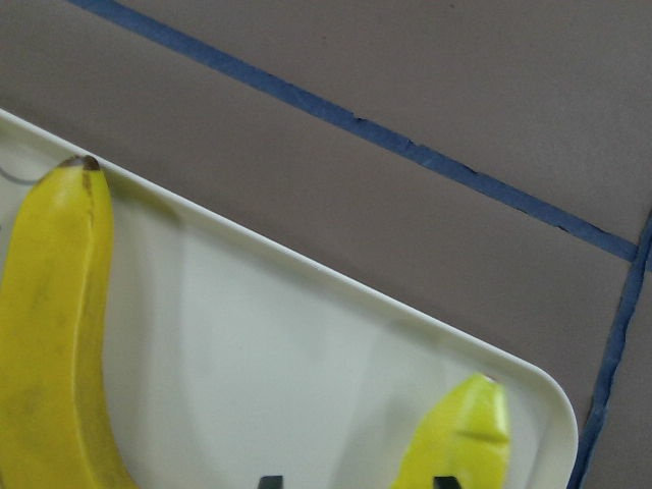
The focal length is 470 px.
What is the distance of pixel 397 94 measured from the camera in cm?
23.6

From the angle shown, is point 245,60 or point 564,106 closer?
point 245,60

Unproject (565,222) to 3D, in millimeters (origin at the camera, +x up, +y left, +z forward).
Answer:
(13, -122, 242)

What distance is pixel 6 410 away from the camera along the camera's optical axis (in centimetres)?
15.6

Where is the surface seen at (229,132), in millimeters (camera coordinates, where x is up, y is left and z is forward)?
(54, 45, 222)

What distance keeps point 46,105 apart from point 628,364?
1.001 ft

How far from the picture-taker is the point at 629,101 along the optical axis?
0.255 meters

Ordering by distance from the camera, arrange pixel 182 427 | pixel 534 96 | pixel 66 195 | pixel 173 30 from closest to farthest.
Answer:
pixel 66 195 → pixel 182 427 → pixel 173 30 → pixel 534 96

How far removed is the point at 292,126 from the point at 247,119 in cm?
2.2

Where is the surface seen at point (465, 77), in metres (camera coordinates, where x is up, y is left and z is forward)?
(0.087, -0.071, 0.242)

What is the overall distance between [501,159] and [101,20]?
20.3 centimetres

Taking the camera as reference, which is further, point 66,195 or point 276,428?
point 276,428

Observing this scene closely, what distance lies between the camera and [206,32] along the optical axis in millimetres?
225

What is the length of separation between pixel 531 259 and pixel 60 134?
0.230 meters

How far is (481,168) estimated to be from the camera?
238 millimetres

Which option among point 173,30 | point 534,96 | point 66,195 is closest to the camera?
point 66,195

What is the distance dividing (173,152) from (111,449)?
0.421 feet

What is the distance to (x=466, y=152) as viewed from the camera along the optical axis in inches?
9.37

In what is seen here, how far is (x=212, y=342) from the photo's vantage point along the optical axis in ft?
0.680

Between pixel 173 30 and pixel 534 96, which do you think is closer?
pixel 173 30

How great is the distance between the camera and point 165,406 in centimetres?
20.2

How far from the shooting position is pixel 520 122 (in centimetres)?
24.4

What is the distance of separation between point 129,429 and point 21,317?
0.068m
